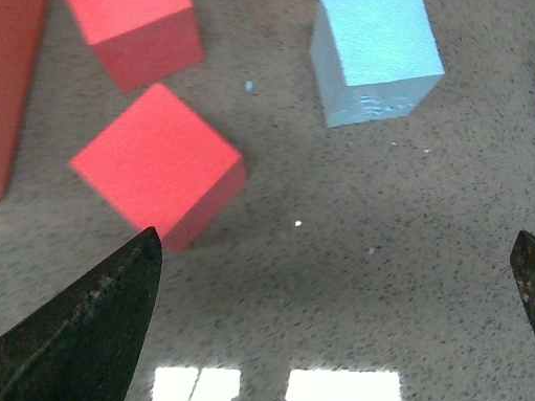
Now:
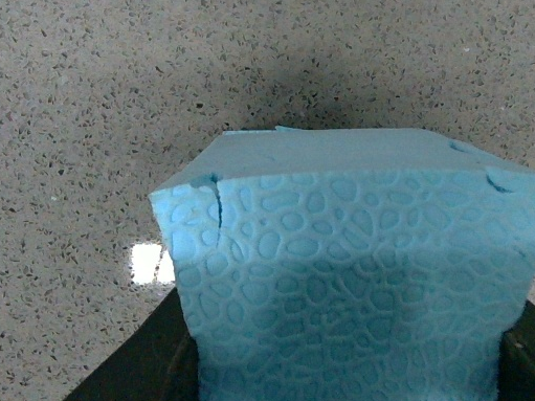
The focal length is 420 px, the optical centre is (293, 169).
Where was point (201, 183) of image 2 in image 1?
moved
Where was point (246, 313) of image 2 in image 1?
moved
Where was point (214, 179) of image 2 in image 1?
moved
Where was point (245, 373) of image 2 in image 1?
moved
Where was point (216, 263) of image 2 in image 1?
moved
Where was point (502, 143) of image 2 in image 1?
out of view
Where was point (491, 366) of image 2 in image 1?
on the gripper
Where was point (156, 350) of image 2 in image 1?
on the gripper
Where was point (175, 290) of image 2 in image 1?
on the gripper
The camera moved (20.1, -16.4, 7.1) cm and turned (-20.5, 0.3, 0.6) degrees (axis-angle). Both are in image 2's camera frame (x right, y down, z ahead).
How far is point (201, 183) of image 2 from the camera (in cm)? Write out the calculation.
Match in image 1: it moved, so can't triangulate
Depth by eye ≈ 6.0 cm
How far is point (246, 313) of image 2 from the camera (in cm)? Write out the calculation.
Match in image 1: it moved, so can't triangulate
Depth by eye ≈ 6.2 cm
